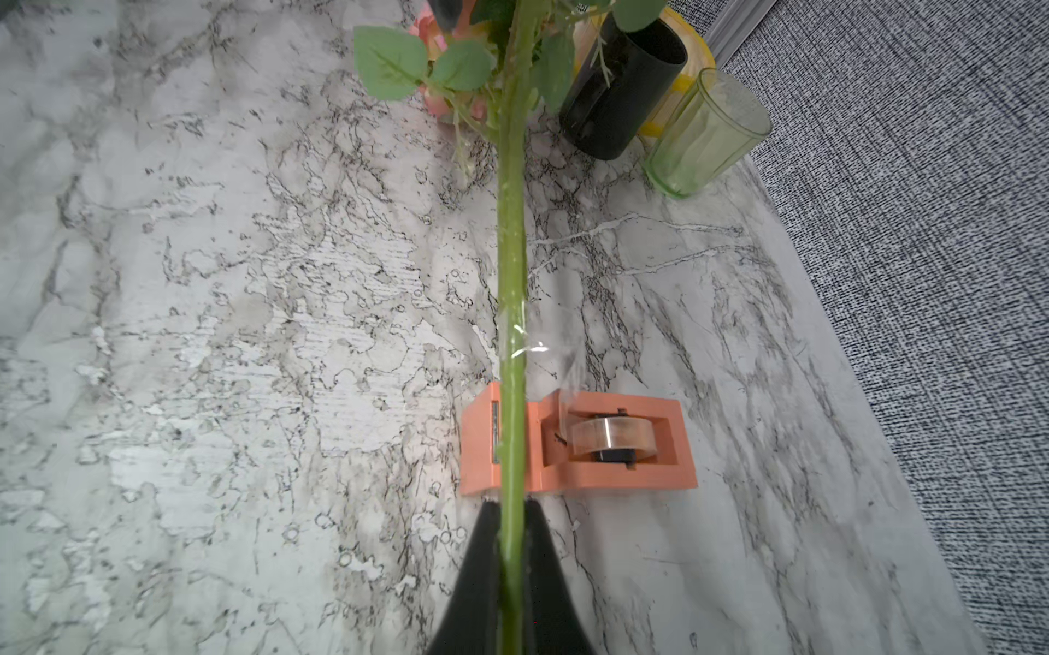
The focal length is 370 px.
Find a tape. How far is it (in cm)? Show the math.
Position in the image: (610, 433)
Endpoints: (568, 434), (655, 439)
Size in the image = sqrt((655 - 568)^2 + (439 - 434)^2) = 87 px
True size ≈ 4.5 cm
Distance = focal length * true size / size in the image = 370 * 4.5 / 87 = 19.1 cm
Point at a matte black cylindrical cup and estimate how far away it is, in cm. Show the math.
Position in the image: (602, 117)
Endpoints: (584, 60), (653, 107)
Size in the image = sqrt((653 - 584)^2 + (107 - 60)^2) = 83 px
True size ≈ 7.6 cm
Distance = focal length * true size / size in the image = 370 * 7.6 / 83 = 33.9 cm
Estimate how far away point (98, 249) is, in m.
0.191
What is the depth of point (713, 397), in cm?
30.9
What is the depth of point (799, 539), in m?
0.276
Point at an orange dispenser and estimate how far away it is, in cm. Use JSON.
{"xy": [559, 469], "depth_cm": 17.7}
